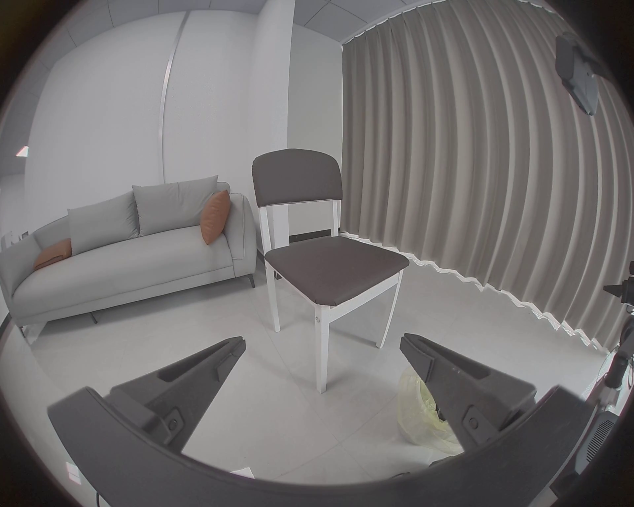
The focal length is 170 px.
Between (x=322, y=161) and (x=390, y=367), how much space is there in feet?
2.995

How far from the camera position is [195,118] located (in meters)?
1.100

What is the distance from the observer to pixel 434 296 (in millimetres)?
1042

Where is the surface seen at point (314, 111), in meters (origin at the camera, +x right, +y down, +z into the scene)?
(-0.030, -1.772, 1.732)

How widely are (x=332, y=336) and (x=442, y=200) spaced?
4.835 ft

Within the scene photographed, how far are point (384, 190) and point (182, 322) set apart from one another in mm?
2150

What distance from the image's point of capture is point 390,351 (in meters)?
0.680

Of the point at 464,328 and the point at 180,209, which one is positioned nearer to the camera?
the point at 464,328

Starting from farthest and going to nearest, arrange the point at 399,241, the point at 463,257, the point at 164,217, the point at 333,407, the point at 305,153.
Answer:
1. the point at 399,241
2. the point at 463,257
3. the point at 164,217
4. the point at 305,153
5. the point at 333,407

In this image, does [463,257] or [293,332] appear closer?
[293,332]

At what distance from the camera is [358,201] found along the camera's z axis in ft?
7.018

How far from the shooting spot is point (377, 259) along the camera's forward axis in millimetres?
536

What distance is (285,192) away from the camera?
0.614 metres

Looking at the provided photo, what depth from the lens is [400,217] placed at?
1.713 meters

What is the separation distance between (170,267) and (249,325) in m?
0.557

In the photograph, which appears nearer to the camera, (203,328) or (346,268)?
(346,268)

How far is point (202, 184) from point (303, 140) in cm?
128.0

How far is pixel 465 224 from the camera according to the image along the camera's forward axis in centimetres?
116.5

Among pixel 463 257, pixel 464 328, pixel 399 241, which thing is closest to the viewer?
pixel 464 328

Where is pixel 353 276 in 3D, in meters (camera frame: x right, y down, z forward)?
(0.095, 0.057, 0.438)

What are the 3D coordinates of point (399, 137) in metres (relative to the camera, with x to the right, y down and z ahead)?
(0.850, -1.201, 1.447)

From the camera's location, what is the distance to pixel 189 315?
86.0cm

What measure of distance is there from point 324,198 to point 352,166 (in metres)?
1.685
